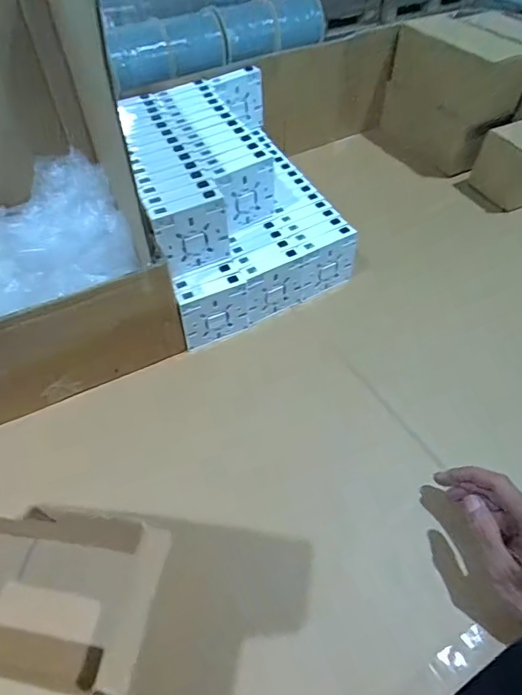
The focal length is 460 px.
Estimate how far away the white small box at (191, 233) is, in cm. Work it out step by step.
Opposite edges: (157, 195), (183, 273)
True size: about 9.6 cm
Size in pixels = sqrt((183 - 157)^2 + (273 - 195)^2) = 82 px
Distance from the camera = focal length * true size / size in pixels = 460 * 9.6 / 82 = 53.9 cm
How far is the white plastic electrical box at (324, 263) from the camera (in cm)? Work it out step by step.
Opposite edges: (298, 291), (357, 242)
True size: about 10.4 cm
Size in pixels = sqrt((357 - 298)^2 + (291 - 242)^2) = 77 px
Distance from the camera = focal length * true size / size in pixels = 460 * 10.4 / 77 = 62.1 cm
